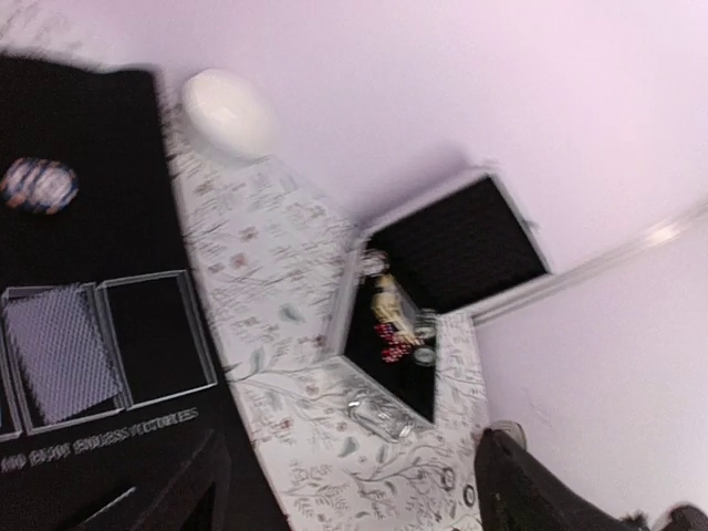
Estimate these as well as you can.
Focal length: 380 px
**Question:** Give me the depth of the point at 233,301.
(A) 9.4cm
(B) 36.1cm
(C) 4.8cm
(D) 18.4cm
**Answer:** (B) 36.1cm

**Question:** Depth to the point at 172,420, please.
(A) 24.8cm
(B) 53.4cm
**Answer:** (A) 24.8cm

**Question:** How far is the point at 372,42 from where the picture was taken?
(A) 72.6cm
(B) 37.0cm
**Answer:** (B) 37.0cm

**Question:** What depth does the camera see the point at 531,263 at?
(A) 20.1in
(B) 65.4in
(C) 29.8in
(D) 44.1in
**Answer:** (A) 20.1in

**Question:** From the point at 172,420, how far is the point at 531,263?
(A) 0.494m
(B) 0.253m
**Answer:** (A) 0.494m

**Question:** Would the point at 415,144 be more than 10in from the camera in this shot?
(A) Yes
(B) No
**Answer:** (A) Yes

